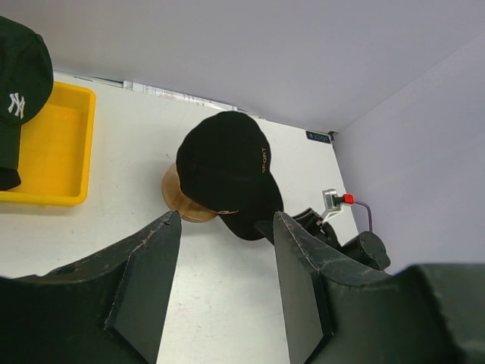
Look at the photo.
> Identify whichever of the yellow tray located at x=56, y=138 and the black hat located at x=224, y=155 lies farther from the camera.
The yellow tray.
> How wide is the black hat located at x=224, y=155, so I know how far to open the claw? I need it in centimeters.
23.1 cm.
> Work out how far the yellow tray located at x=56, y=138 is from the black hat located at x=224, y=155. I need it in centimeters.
35.3 cm.
